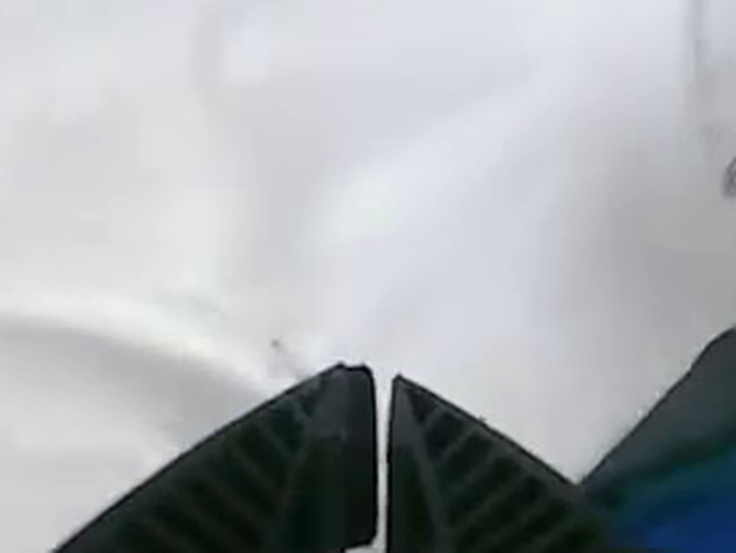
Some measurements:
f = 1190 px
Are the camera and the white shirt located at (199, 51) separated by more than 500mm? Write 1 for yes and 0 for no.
0
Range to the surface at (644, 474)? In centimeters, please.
23cm
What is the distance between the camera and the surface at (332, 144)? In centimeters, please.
20cm
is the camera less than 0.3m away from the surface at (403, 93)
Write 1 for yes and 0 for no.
1
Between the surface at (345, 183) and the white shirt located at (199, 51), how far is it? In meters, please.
0.03m
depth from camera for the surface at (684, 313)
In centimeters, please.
22cm
